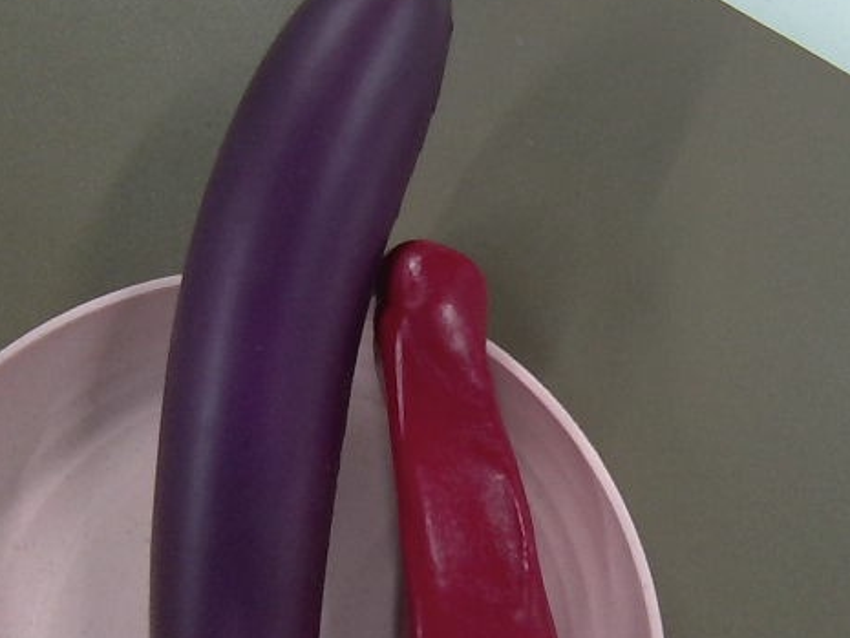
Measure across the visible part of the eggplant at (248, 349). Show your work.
True size ≈ 3.9 cm
Edge pixels: (172, 335), (353, 370)
Size in the image = sqrt((353 - 172)^2 + (370 - 335)^2) = 184 px
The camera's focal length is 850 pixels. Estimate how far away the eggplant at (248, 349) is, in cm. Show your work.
Depth = focal length * true size / size in the image = 850 * 3.9 / 184 = 18.0 cm
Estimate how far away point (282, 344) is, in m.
0.175
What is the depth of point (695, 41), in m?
0.258
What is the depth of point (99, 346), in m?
0.218
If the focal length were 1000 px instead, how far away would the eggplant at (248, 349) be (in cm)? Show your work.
Depth = focal length * true size / size in the image = 1000 * 3.9 / 184 = 21.2 cm
